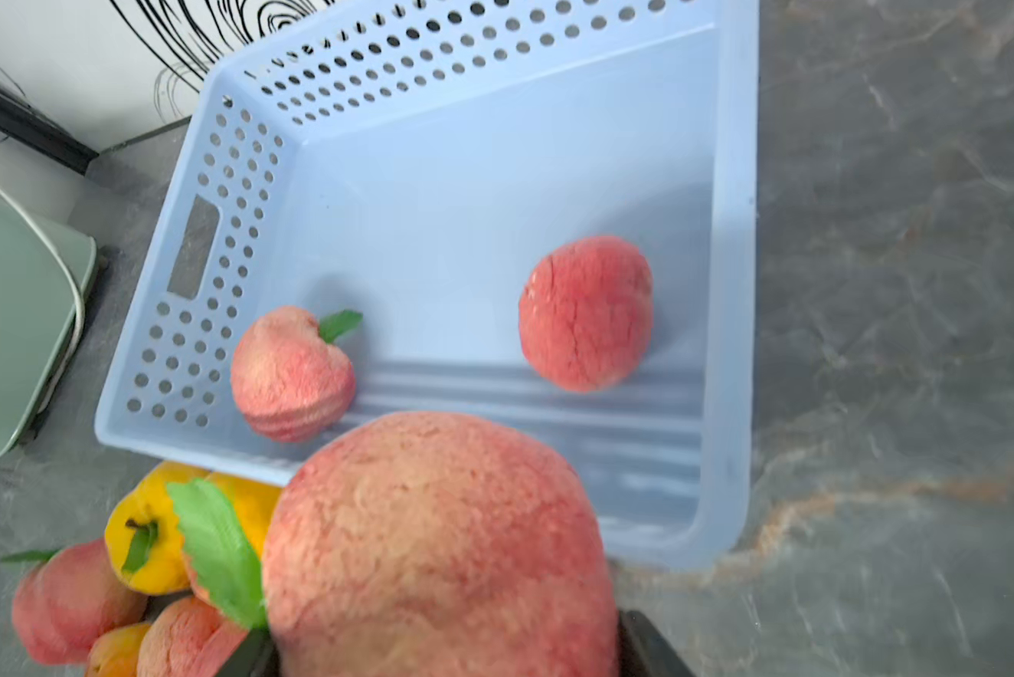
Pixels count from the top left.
the pink peach at pixel (587, 294) - width:
0.050 meters.
real distance the leaf at pixel (341, 322) to the blue basket at pixel (510, 105):
0.161 meters.
larger camera distance the pink peach at pixel (587, 294) or the leaf at pixel (341, 322):
The leaf.
